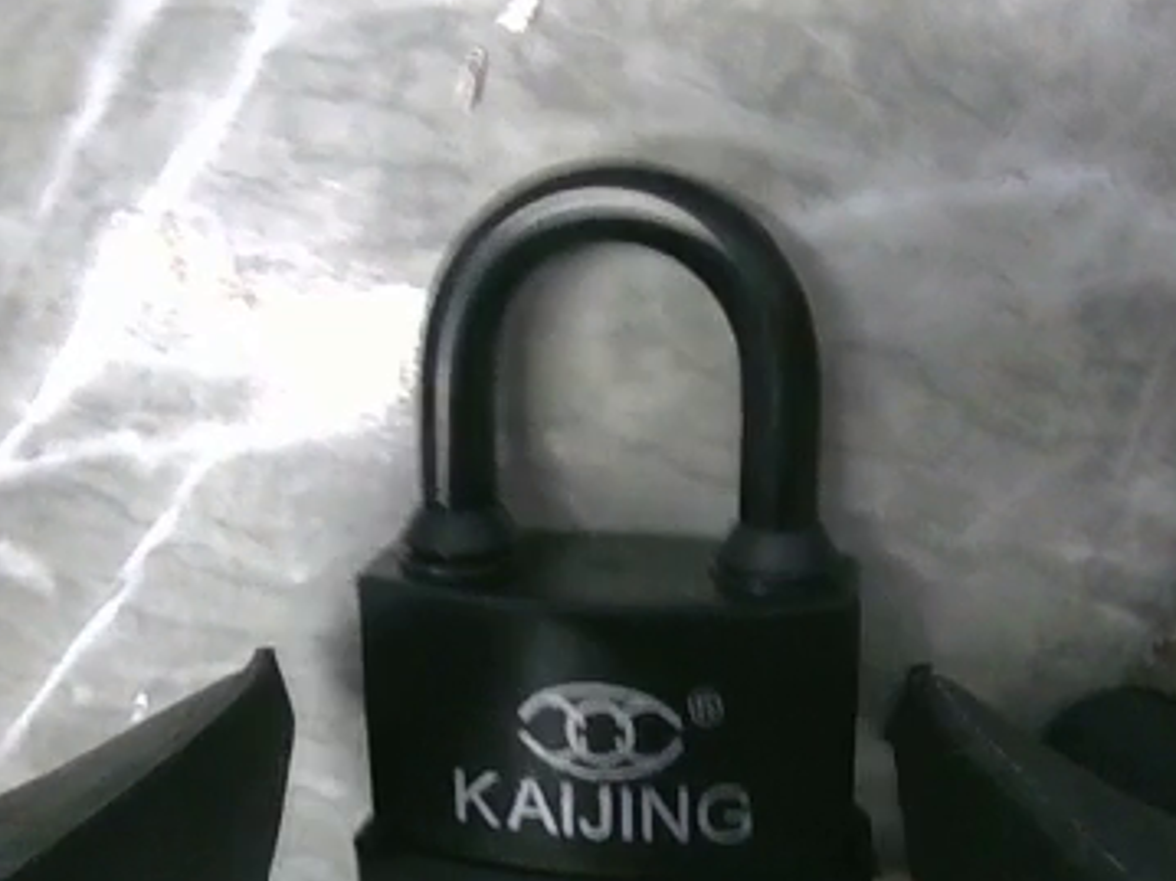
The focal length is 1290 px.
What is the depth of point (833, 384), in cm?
14.1
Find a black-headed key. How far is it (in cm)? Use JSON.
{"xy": [1167, 738], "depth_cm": 14.2}
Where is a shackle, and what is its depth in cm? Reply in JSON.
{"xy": [597, 201], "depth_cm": 12.8}
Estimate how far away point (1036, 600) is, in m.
0.147
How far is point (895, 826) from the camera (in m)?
0.160
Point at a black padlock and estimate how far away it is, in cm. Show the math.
Pixel: (614, 830)
Edge pixels: (361, 592), (856, 592)
Size in pixels = 856 − 361 = 495 px
Actual size ≈ 5.1 cm
Depth = focal length × actual size / size in pixels = 1290 × 5.1 / 495 = 13.3 cm
